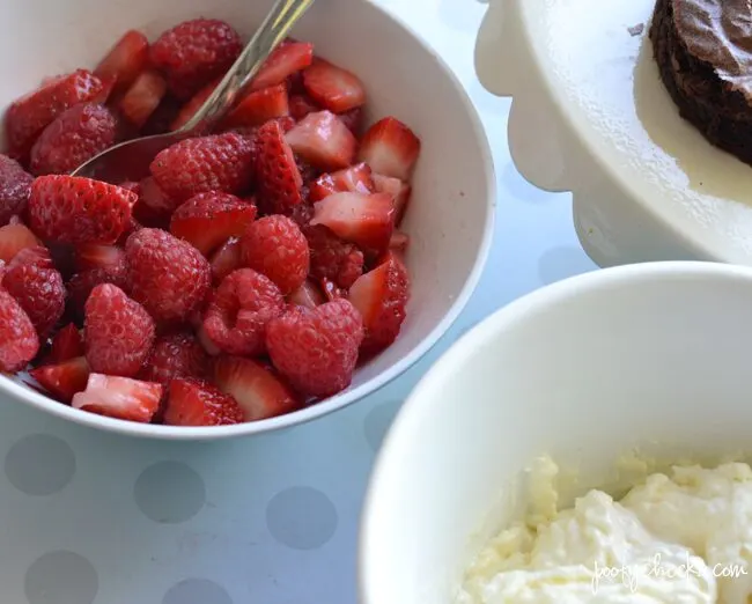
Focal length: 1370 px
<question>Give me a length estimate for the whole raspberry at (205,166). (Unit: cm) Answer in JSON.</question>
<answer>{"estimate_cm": 2.9}</answer>
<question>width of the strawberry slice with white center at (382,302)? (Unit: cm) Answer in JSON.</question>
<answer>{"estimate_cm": 1.5}</answer>
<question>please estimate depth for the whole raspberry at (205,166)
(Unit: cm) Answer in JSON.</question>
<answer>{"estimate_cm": 38.6}</answer>
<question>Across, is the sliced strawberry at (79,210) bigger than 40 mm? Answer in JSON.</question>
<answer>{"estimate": false}</answer>
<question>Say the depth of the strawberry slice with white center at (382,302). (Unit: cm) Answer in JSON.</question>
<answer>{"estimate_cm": 37.2}</answer>
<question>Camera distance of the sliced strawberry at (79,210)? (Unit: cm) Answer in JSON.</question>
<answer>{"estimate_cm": 36.7}</answer>
